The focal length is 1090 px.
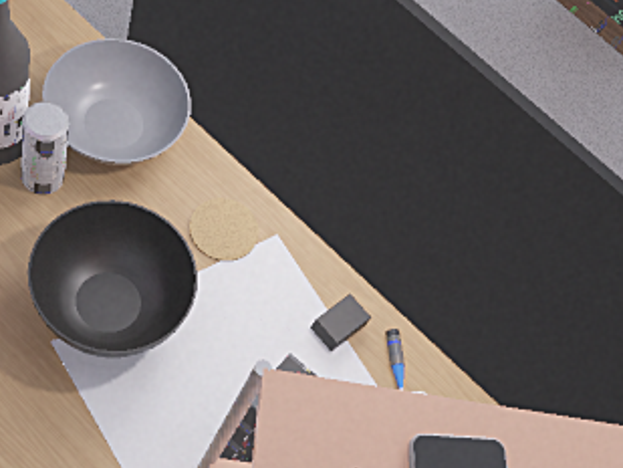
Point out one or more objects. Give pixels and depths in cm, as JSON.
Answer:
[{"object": "box", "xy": [339, 321], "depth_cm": 133.1}]

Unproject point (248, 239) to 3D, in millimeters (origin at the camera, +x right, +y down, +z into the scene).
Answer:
(-80, 7, 1382)

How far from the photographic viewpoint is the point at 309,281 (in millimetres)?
1381

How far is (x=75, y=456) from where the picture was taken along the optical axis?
120.2 cm

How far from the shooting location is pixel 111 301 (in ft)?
4.249

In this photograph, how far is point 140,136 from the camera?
4.638 feet

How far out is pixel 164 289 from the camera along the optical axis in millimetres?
1302

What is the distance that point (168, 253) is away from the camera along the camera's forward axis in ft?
4.260

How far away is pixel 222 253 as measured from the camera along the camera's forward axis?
1363 millimetres

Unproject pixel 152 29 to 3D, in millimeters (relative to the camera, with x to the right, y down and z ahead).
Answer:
(-288, -370, 1962)

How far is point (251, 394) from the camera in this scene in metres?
0.823
